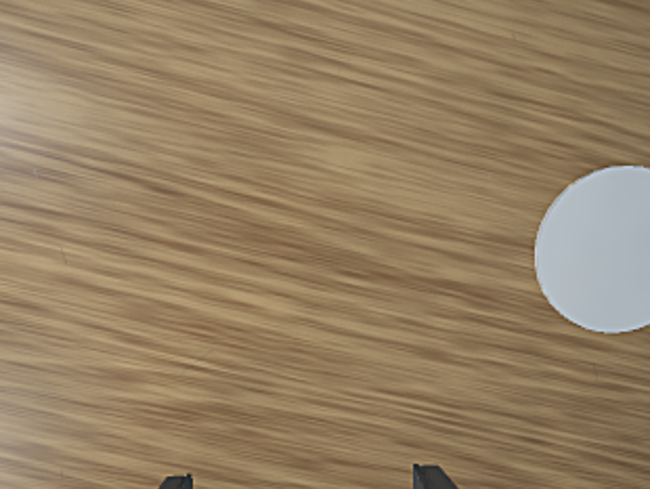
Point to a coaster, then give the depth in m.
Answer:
[617, 248], 0.281 m

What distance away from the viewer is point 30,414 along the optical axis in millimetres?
268

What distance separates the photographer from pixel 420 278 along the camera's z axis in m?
0.278

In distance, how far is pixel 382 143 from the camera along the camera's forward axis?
0.268m

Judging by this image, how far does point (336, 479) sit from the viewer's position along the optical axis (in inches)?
11.31

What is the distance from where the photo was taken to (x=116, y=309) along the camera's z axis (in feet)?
0.871

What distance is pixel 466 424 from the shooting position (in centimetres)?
29.0
